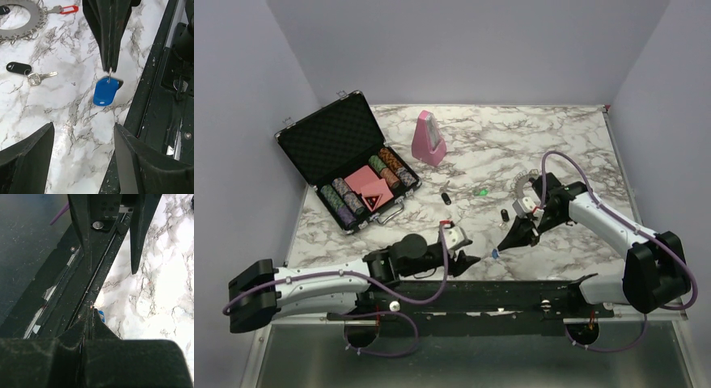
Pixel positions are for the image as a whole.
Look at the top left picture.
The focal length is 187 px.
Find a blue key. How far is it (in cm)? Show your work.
Position in the image: (106, 91)
Edges: (95, 85), (114, 96)
Size in the image = √((114 - 95)² + (96 - 85)²) = 22 px
Actual size ≈ 2.2 cm
Depth = focal length · actual size / size in the image = 187 · 2.2 / 22 = 18.7 cm
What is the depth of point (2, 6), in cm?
41.1
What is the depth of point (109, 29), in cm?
15.1
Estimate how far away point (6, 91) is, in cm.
31.7
